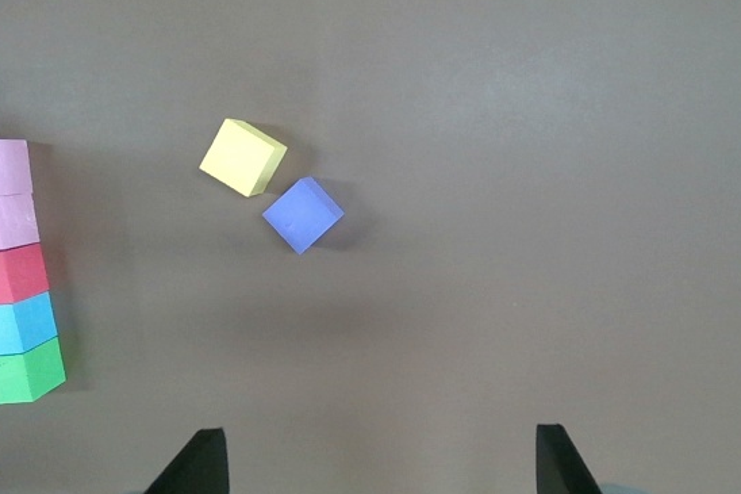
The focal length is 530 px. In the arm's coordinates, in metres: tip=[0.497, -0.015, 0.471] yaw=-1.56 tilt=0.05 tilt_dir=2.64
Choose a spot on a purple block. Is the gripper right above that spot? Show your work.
Purple block: at (303, 214)
Spot straight below the gripper: (414, 230)
Gap right in the image ~ -0.119 m
Gap up in the image ~ 0.026 m
Image right, in the arm's axes = (cos(yaw), sin(yaw)) = (cos(-1.56), sin(-1.56)) = (0.011, -1.000)
Image up, in the arm's axes = (-sin(yaw), cos(yaw)) = (1.000, 0.011)
Move = gap right * image right + gap up * image up = -0.119 * (0.011, -1.000) + 0.026 * (1.000, 0.011) = (0.025, 0.119) m
Goal = tip + move = (0.497, -0.015) + (0.025, 0.119) = (0.522, 0.104) m
Length of the move = sqrt(0.025**2 + 0.119**2) = 0.122 m
Lined up (within 0.02 m)? 0.122 >= 0.02, so no
